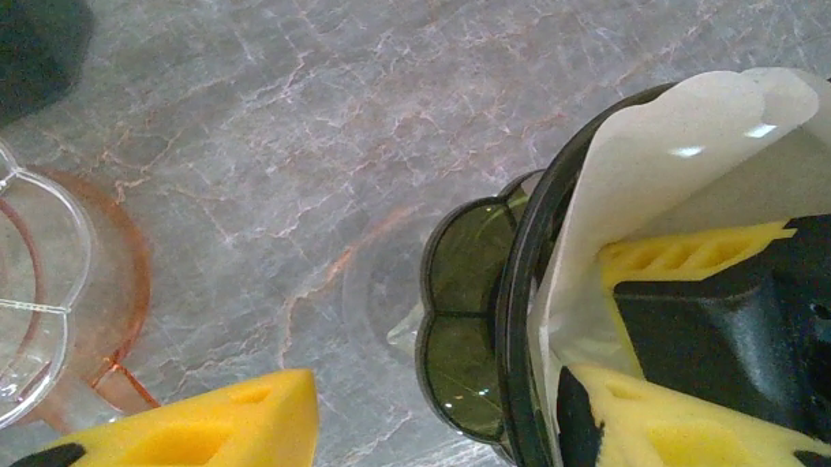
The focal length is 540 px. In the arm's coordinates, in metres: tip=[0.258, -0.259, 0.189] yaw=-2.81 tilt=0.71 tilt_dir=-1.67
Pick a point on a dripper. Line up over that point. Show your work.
Dripper: pixel (523, 276)
Spot straight below the gripper: (318, 330)
Offset right in the image ≈ 0.013 m
Offset up in the image ≈ 0.020 m
Image right, in the arm's axes = (cos(yaw), sin(yaw)) = (cos(-2.81), sin(-2.81)) = (-0.946, -0.326)
Image up, in the arm's axes = (-sin(yaw), cos(yaw)) = (0.326, -0.946)
Move = offset right × image right + offset up × image up = 0.013 × (-0.946, -0.326) + 0.020 × (0.326, -0.946) = (-0.006, -0.023) m
New position = tip + move = (0.258, -0.259) + (-0.006, -0.023) = (0.252, -0.282) m
Distance to move = √((-0.006)² + (-0.023)²) = 0.024 m
Lined up before the move (within 0.02 m)? 0.024 ≥ 0.02, so no
